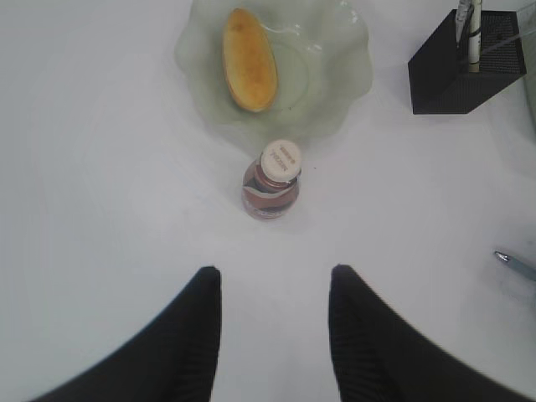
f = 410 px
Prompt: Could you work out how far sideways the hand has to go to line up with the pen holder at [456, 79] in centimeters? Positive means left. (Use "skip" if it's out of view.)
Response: -18.9

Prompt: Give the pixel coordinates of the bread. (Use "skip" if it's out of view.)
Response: [249, 59]

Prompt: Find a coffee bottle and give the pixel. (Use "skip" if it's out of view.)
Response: [272, 177]

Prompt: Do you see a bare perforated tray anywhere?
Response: no

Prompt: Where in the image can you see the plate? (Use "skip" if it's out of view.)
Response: [339, 75]

